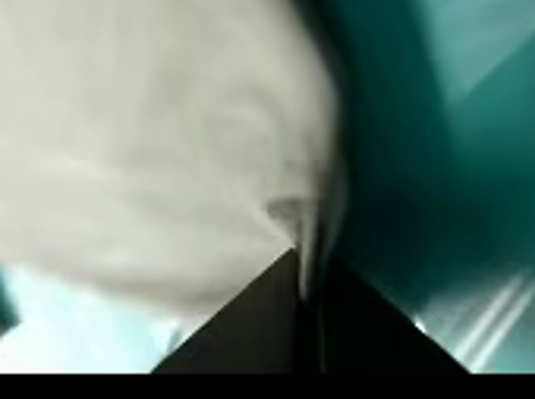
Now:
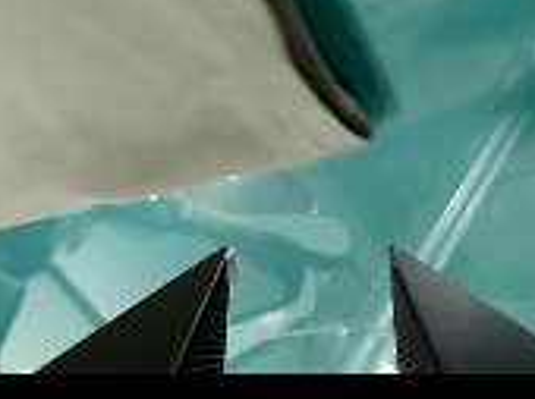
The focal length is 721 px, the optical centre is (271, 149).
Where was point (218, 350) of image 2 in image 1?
on the gripper
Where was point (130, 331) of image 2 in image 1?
on the gripper
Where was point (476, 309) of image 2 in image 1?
on the gripper
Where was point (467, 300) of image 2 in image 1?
on the gripper
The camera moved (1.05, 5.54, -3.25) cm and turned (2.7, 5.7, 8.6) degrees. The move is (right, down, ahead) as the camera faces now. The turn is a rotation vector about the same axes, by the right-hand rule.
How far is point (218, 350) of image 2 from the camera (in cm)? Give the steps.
Same point in image 1: it moves with the camera, so can't triangulate
Depth by eye: about 18.3 cm
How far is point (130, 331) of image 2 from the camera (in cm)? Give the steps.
Same point in image 1: it moves with the camera, so can't triangulate
Depth by eye: about 14.4 cm
